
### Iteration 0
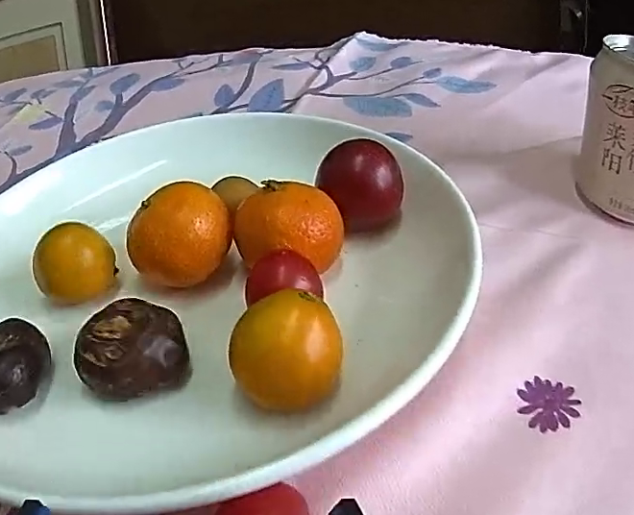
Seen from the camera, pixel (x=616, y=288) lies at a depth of 0.25 m.
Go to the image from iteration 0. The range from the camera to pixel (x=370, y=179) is 0.26 m.
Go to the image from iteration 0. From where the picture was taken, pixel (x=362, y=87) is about 0.43 m away.

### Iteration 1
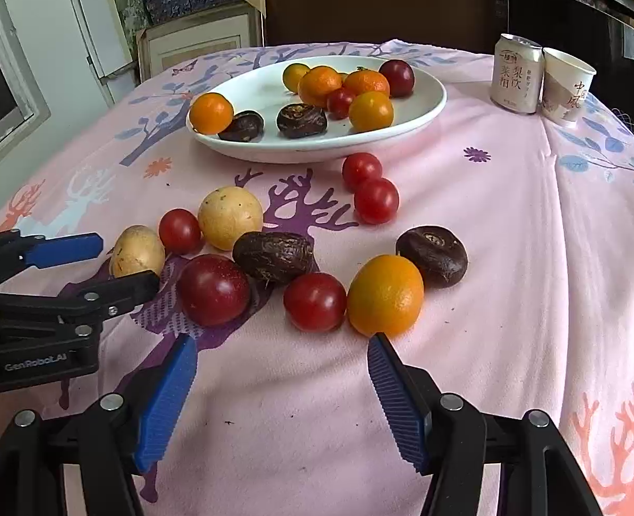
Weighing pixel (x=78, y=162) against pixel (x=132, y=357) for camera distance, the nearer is pixel (x=132, y=357).
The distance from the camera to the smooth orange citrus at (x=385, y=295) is 0.14 m.
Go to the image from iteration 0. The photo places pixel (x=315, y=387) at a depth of 0.18 m.
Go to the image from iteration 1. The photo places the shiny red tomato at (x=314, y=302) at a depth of 0.15 m.
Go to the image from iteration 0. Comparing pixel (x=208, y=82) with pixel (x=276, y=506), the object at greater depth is pixel (x=208, y=82).
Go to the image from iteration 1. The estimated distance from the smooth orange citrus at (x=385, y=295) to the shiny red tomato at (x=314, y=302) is 0.03 m.
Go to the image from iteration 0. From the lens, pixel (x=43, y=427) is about 0.20 m away.
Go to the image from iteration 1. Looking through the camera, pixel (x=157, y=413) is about 0.07 m away.
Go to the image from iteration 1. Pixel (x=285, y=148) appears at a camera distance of 0.20 m.
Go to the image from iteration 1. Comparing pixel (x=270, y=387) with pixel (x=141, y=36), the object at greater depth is pixel (x=141, y=36).
